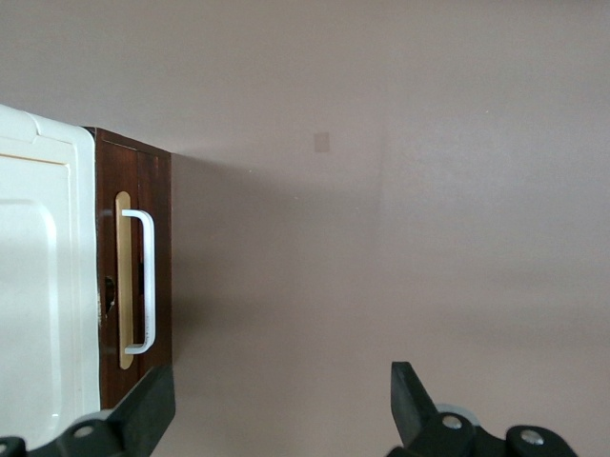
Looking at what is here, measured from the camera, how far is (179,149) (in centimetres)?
55.4

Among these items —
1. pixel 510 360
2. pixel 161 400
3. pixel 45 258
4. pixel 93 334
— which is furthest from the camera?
pixel 510 360

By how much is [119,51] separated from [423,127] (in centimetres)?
46.2

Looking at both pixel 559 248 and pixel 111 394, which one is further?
pixel 559 248

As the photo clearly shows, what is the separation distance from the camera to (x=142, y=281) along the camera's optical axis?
468 mm

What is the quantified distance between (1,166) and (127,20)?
1.234 ft

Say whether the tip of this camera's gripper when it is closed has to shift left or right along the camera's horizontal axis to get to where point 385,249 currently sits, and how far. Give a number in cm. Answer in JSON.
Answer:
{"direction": "right", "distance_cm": 13.2}

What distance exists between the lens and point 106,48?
0.54m

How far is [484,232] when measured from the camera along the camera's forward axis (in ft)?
1.86

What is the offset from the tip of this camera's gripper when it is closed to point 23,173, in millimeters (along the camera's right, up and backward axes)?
(-207, 99, -120)

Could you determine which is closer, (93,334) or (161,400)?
(161,400)

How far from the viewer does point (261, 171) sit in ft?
1.83

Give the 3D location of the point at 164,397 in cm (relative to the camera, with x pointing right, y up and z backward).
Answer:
(-5.4, -6.2, -13.8)

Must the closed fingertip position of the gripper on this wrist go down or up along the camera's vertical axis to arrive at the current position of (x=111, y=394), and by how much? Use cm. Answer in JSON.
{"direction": "down", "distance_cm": 12.8}

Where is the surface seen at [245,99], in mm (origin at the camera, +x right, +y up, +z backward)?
(-92, 199, -547)

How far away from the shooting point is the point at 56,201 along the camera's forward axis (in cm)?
31.6

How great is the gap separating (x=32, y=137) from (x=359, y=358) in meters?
0.50

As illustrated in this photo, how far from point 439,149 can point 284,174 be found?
0.776ft

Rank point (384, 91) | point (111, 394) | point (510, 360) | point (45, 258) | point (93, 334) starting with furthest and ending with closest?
1. point (510, 360)
2. point (384, 91)
3. point (111, 394)
4. point (93, 334)
5. point (45, 258)

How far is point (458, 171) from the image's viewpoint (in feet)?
1.83

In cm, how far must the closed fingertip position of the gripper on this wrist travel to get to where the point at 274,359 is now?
45.3

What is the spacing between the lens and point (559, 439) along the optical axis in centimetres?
9.4

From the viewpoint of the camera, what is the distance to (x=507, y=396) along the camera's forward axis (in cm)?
59.5

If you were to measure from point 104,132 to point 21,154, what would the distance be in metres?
0.11

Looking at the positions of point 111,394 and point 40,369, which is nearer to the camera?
point 40,369

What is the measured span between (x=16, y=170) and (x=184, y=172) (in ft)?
0.94

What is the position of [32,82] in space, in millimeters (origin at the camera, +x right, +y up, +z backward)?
(-405, 223, -542)
